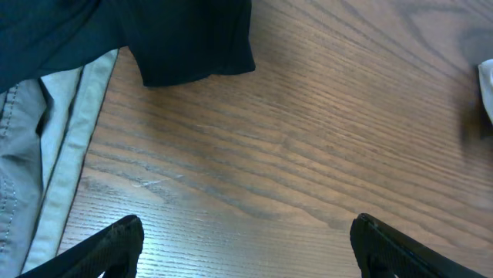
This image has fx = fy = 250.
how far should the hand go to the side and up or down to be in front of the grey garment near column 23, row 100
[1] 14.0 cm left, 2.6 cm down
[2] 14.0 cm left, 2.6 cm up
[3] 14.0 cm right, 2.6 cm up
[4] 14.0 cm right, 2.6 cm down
2
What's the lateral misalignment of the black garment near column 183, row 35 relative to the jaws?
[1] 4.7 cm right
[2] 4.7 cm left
2
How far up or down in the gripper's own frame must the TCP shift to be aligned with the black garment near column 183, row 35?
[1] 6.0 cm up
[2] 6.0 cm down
1
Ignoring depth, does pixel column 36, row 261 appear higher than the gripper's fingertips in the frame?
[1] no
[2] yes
1
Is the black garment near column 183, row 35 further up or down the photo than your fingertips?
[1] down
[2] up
2
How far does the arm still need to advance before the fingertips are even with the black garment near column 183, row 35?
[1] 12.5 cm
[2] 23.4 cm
1
